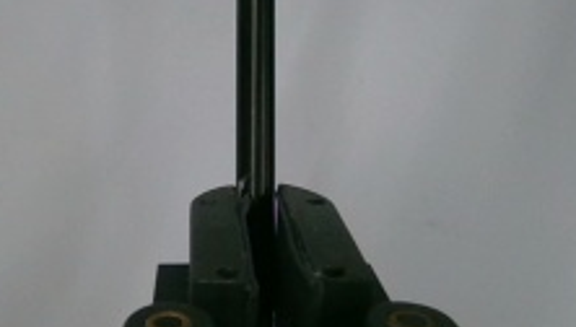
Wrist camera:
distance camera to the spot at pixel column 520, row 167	0.19 meters
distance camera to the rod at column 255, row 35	0.10 meters
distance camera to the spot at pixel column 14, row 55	0.19 meters
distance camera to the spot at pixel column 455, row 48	0.21 meters
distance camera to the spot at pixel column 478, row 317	0.18 meters
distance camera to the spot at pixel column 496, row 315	0.18 meters
